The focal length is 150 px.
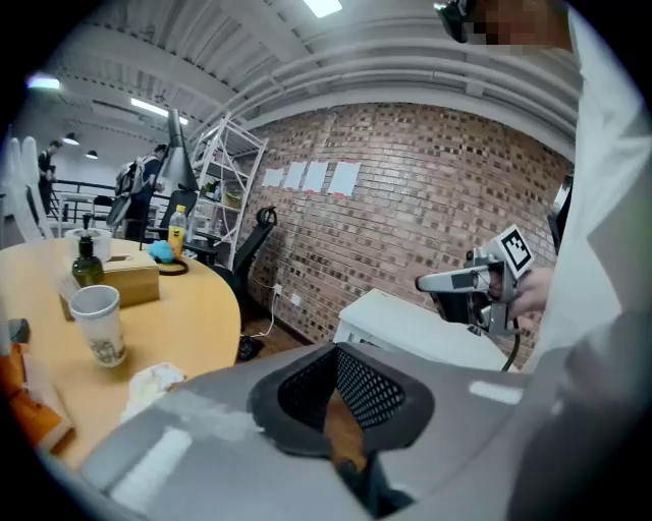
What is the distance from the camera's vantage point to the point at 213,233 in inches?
65.69

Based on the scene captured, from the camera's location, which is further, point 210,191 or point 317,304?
point 210,191

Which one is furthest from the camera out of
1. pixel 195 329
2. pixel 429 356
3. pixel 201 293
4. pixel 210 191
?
pixel 210 191

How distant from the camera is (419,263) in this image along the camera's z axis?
0.932m

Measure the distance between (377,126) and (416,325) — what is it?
1.529 m

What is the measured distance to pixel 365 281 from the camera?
3.608ft

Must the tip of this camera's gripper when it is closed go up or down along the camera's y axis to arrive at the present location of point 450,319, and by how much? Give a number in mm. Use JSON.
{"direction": "down", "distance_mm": 36}

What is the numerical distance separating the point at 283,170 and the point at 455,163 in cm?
159.9

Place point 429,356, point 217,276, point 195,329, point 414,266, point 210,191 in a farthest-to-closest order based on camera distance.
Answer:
1. point 210,191
2. point 414,266
3. point 217,276
4. point 429,356
5. point 195,329

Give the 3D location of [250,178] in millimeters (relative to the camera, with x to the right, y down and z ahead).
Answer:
(-1033, -1119, 1687)

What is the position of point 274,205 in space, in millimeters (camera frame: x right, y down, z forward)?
(-605, -654, 1539)

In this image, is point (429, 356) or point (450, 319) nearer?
point (450, 319)

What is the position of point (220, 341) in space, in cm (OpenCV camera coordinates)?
(-20.8, 14.3, 23.7)

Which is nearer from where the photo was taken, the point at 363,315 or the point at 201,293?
the point at 201,293

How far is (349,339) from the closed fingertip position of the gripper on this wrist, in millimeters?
491

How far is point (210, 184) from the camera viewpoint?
4.890 ft

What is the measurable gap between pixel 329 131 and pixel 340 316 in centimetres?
167.5

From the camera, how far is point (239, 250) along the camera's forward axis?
1.247 metres

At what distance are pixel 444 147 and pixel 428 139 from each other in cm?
13.7

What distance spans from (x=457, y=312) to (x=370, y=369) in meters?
0.227

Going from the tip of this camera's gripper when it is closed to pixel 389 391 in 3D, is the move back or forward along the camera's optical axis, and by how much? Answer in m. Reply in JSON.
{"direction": "back", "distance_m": 0.053}

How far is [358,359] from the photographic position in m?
0.083

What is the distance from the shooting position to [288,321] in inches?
56.54

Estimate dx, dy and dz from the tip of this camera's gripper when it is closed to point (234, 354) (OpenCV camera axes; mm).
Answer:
(-178, 104, 115)

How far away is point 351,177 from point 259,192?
3.878 ft

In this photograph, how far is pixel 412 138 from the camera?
3.006ft

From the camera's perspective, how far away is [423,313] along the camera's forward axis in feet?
2.588
